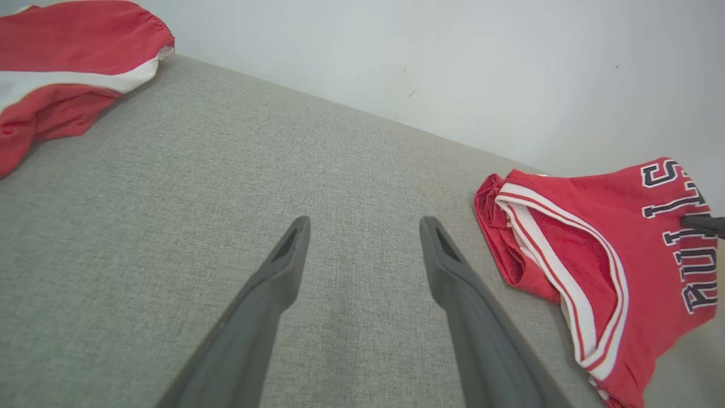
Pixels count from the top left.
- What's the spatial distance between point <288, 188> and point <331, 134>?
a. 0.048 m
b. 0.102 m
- b
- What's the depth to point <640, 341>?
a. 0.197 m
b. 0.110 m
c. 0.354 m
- a
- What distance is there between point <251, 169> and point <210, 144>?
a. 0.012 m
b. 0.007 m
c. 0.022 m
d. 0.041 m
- d
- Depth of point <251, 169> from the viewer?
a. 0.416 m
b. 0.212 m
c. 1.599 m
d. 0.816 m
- b
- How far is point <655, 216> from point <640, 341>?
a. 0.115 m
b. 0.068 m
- a
